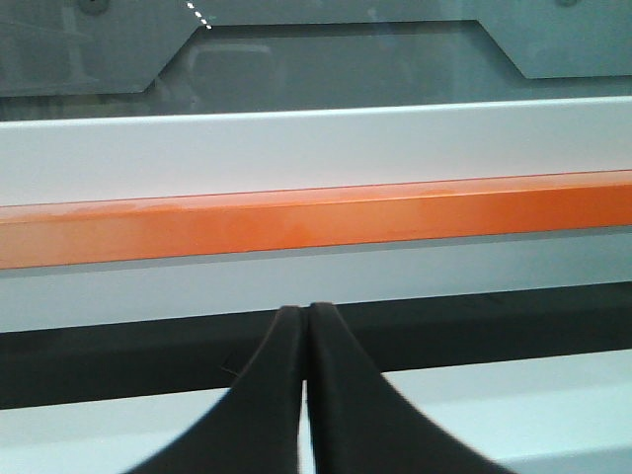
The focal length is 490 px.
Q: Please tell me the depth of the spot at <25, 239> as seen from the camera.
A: 20.7 cm
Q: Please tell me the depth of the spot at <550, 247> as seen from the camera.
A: 24.8 cm
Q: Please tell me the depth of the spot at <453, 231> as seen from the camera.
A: 22.7 cm
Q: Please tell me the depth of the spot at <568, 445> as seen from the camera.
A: 22.2 cm
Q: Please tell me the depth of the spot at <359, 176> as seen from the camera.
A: 23.9 cm
